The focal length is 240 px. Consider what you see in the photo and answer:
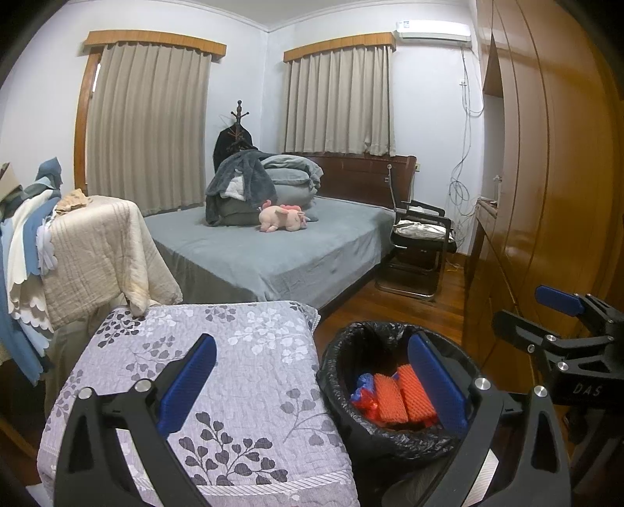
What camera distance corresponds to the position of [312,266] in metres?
1.124

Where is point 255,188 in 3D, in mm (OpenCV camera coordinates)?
(-373, -513, 1507)

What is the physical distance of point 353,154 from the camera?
2.469 m

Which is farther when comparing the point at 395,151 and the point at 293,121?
the point at 293,121

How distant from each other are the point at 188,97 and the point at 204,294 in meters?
2.479

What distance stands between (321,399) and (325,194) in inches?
105.41

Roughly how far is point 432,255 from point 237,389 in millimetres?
2085

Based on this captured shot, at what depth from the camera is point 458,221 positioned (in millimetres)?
2089

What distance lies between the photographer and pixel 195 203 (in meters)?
2.617

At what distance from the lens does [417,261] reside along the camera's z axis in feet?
6.946

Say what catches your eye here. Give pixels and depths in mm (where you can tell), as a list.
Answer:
- black bag [390, 437]: 259 mm
- wooden wardrobe [546, 195]

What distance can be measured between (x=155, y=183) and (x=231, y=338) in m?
2.466

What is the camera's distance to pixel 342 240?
138.9 centimetres

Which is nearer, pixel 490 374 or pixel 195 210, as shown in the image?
pixel 490 374

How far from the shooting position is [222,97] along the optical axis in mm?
2390

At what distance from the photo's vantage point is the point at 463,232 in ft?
6.829

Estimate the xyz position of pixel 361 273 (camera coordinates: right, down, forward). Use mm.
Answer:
(334, 52, 1584)

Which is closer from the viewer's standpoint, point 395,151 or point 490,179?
point 490,179
